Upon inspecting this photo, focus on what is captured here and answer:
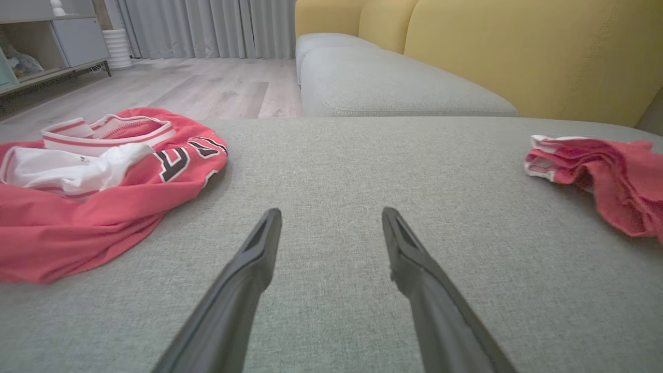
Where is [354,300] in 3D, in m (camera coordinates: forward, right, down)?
(0.158, 0.014, 0.064)

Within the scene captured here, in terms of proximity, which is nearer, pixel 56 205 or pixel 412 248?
pixel 412 248

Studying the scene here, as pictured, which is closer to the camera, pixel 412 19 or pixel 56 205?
pixel 56 205

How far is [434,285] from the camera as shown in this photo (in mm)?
69

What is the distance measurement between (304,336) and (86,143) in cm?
28.6

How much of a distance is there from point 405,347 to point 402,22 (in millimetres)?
1811

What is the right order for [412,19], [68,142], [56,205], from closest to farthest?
1. [56,205]
2. [68,142]
3. [412,19]

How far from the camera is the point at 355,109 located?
59.7 centimetres

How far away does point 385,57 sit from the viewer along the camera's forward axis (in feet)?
3.54

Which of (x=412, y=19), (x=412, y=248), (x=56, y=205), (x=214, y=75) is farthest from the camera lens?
(x=214, y=75)

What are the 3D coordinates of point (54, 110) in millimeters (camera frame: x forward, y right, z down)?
(1519, -1786, -566)

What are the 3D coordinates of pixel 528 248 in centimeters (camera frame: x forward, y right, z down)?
(19.1, 15.2, 4.0)

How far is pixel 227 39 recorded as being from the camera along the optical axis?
314.3 cm

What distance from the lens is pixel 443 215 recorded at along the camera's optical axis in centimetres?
21.5

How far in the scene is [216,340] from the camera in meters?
0.06

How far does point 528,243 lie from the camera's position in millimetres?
195

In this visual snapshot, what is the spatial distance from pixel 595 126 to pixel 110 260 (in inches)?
28.55

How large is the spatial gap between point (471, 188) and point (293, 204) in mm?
172

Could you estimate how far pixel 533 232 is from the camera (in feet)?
0.67

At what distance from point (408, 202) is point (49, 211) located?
0.902 feet

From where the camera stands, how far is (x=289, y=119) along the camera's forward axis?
411mm

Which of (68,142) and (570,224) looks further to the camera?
(68,142)

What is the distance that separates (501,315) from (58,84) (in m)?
3.30
